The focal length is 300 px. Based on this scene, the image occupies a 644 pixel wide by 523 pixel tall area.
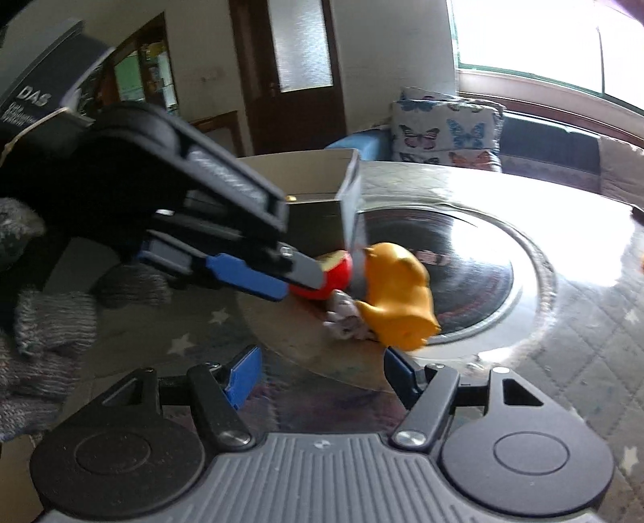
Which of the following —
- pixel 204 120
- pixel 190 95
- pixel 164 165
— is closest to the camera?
pixel 164 165

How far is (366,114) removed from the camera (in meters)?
1.795

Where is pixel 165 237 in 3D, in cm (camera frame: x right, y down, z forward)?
(-8.8, -2.3, 15.3)

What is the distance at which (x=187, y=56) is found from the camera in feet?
6.513

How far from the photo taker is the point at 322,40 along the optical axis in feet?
6.008

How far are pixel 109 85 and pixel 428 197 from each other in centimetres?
453.7

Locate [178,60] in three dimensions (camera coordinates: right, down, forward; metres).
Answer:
(-1.340, -2.053, 2.028)

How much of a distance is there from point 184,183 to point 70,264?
2.31 inches

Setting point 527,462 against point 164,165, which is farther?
point 164,165

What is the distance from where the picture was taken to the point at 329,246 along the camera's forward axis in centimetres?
26.5

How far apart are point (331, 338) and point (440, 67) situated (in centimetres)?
196.3

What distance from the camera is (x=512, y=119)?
129.2cm

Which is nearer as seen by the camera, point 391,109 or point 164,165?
point 164,165

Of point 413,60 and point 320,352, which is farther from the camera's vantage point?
point 413,60

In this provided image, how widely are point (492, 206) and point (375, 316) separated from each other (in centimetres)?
30.2

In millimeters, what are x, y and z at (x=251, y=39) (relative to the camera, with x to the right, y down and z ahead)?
(-567, -1965, 1838)

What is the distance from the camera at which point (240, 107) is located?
7.040 feet

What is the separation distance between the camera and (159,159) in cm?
7.4

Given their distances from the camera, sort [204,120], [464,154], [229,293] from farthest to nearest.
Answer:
[204,120] > [464,154] > [229,293]

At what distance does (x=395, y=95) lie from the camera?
1.639 metres

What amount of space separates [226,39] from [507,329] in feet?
8.986

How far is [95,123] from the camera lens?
6.2cm

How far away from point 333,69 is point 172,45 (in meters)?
1.701
